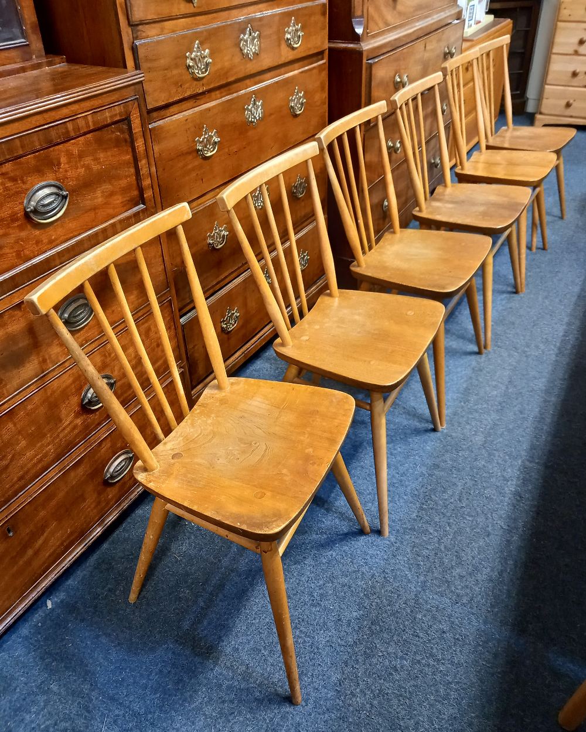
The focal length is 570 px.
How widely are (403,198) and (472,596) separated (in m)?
1.81

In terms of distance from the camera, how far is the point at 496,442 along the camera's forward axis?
181 centimetres

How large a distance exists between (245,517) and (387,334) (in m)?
0.68

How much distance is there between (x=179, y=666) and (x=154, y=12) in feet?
4.72

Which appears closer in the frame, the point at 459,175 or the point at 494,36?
the point at 459,175

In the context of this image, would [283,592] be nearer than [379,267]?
Yes

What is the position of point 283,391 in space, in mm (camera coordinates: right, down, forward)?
(-23, 59, 1332)

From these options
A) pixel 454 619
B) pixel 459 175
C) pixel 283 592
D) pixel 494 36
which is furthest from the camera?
pixel 494 36

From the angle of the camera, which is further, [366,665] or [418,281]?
[418,281]

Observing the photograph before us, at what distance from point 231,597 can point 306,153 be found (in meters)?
1.13

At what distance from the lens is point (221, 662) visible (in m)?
1.28

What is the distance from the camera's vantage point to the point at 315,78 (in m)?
1.89

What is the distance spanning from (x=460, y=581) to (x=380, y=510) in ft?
0.84

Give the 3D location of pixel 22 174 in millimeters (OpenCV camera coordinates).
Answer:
(-487, -345, 1027)

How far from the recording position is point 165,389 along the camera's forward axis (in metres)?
1.55

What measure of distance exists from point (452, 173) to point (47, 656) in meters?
3.44

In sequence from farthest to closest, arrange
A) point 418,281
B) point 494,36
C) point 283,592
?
point 494,36 > point 418,281 > point 283,592

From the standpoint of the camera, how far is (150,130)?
1333mm

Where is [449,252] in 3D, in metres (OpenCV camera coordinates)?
(0.51, -0.37, 1.85)

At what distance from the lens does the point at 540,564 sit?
1.45m

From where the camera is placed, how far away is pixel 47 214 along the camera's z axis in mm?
1086

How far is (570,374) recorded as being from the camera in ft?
6.81

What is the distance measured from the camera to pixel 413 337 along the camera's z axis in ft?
4.82
